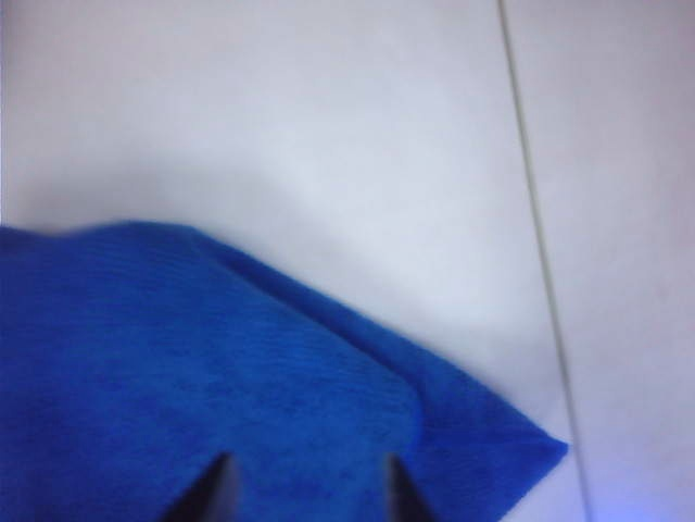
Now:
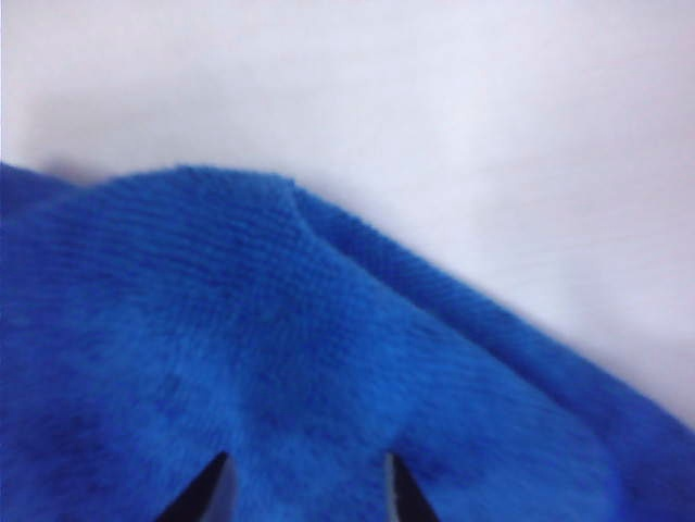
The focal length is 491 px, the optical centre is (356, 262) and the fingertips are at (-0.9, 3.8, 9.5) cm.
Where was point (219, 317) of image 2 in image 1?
[147, 310]
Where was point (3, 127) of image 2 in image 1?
[5, 201]
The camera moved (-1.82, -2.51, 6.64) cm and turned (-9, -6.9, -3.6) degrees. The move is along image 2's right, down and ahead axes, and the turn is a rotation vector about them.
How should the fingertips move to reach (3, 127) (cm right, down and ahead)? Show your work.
Same point in image 1: (5, 201)
Lens distortion: small
Corrected for the turn = (5, 201) rotated by (9, 6.9, 3.6) degrees = (84, 108)
Disparity in x = 84 - 3 = 81 px
Pixels from centre = 84 - 356 = -272 px
Depth = (focal length * move right - pixels from centre * move ahead) / disparity = (491 * (-1.82) - (-272) * 6.64) / 81 = (-893.62 - (-1806.08)) / 81 = 912.46 / 81 = 11.3 cm
Right of the camera = (x - centre x) * depth / focal length = (3 - 356) * 11.3 / 491 = -8.1 cm
Down from the camera = (y - centre y) * depth / focal length = (127 - 262) * 11.3 / 491 = -3.1 cm
Offset = (right, down, depth) - fingertips = (-8.1, -3.1, 11.3) - (-0.9, 3.8, 9.5) = (-7.2, -6.9, 1.8) cm
Between the fingers? no
